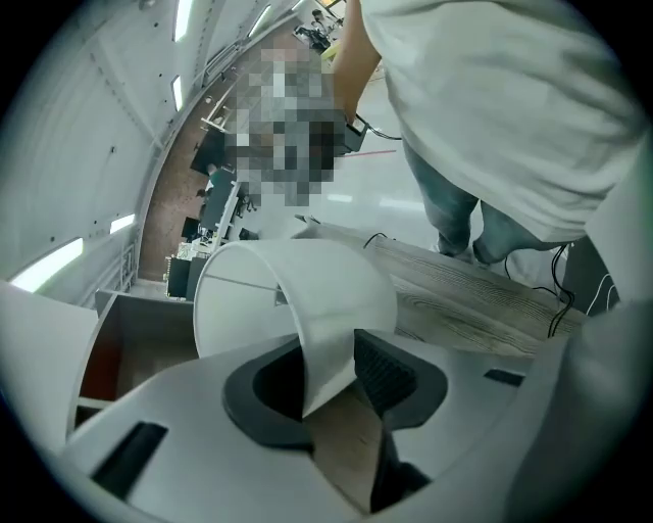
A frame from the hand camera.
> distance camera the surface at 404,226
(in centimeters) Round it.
Close to 112 centimetres.
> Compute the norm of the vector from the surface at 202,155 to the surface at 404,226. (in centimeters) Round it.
About 457 centimetres, straight-line.
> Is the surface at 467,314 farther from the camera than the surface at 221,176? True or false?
False
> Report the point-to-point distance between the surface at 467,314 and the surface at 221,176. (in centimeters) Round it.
They're about 243 centimetres apart.
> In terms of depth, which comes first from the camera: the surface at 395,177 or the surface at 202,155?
I'd say the surface at 395,177.
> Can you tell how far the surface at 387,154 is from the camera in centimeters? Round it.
131 centimetres or so.
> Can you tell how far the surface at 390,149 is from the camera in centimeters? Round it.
Estimated at 130 centimetres.
